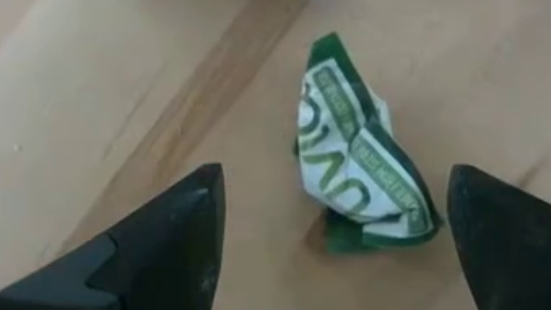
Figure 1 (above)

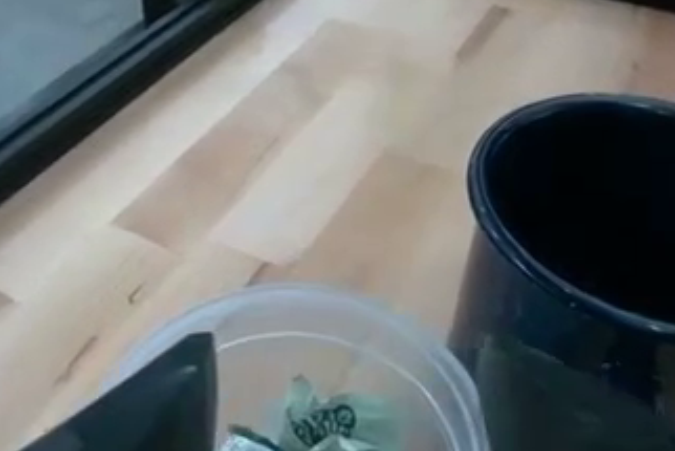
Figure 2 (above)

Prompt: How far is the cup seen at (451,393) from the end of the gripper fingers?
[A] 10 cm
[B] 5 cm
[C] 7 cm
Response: A

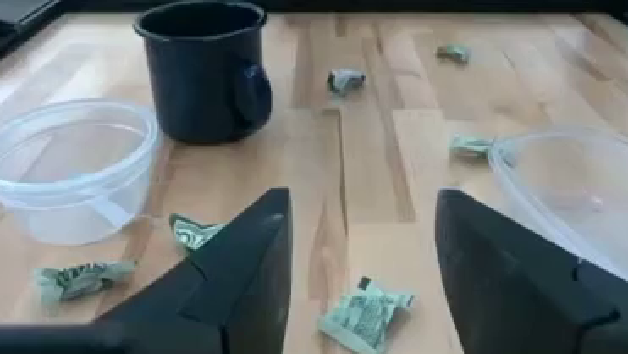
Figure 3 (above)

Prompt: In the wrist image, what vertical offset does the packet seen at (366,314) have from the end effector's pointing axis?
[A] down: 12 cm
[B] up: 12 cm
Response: A

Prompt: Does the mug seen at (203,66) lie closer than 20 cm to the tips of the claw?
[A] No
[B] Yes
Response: A

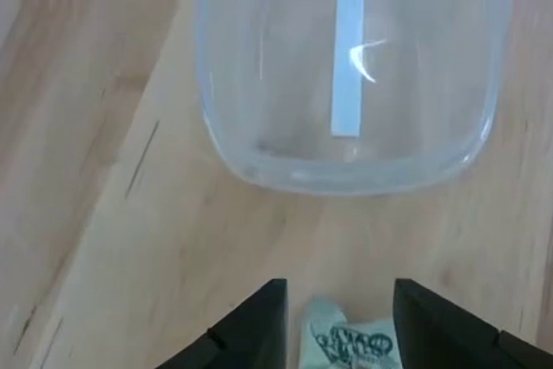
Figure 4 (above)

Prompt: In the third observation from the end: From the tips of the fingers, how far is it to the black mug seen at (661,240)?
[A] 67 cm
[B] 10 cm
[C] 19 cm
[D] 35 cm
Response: C

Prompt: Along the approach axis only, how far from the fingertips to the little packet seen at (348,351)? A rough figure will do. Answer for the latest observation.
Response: 2 cm

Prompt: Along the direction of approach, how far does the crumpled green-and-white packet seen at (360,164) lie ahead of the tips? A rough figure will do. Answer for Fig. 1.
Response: 1 cm

